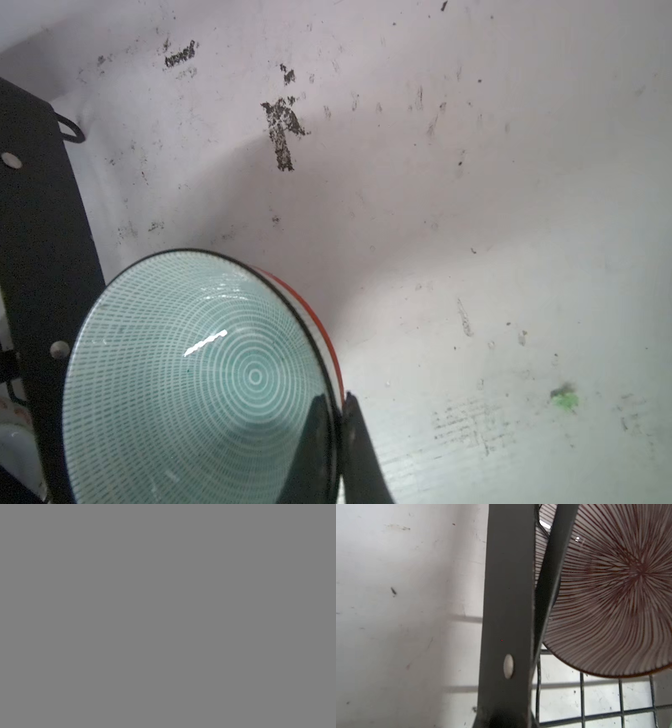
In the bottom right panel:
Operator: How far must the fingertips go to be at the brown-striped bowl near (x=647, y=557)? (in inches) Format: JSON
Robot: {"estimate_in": 4.4}
